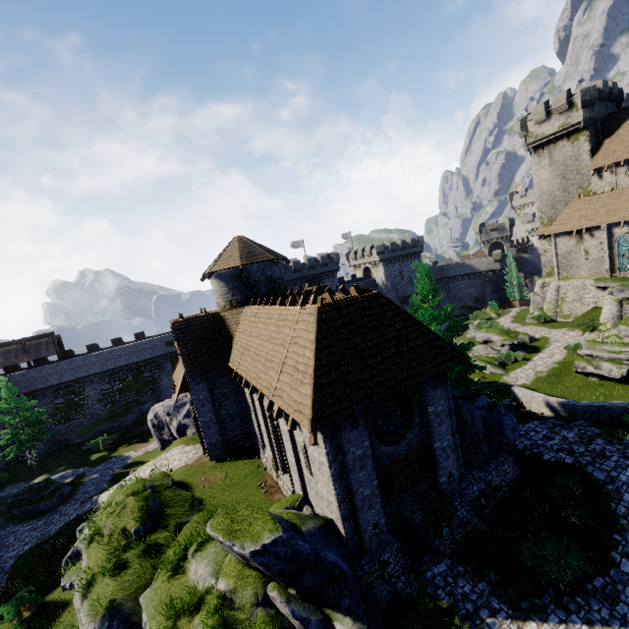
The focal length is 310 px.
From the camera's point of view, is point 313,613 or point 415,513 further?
point 415,513

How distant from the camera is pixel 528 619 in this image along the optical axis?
10078 millimetres

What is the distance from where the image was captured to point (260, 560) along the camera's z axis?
9.23 m

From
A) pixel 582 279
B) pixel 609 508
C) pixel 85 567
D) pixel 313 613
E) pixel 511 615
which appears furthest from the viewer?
pixel 582 279

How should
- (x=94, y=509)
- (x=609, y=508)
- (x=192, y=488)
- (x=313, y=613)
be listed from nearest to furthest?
(x=313, y=613) → (x=609, y=508) → (x=192, y=488) → (x=94, y=509)

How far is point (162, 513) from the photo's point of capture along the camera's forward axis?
14938 millimetres

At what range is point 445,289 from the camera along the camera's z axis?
6650cm

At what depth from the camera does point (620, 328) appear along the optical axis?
925 inches

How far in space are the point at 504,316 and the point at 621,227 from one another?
726 inches

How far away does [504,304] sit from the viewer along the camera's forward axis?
5703 centimetres

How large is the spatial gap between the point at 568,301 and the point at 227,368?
39.0 meters

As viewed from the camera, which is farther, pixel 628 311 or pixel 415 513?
pixel 628 311

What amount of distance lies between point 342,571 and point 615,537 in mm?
10128

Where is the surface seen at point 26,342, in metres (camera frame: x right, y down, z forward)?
(-35.80, 3.48, 39.03)

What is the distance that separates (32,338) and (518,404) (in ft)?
171

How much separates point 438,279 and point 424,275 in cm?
5463

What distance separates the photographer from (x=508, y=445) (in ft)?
46.0

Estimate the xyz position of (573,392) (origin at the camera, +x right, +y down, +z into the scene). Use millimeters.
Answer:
(18785, 5667, 22812)

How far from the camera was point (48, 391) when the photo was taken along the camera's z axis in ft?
128

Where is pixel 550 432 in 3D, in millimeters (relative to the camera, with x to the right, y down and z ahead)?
(12002, 6013, 15969)

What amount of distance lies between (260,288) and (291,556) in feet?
50.5

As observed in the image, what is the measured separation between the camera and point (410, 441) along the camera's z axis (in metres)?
11.9

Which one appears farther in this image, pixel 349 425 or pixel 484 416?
pixel 484 416
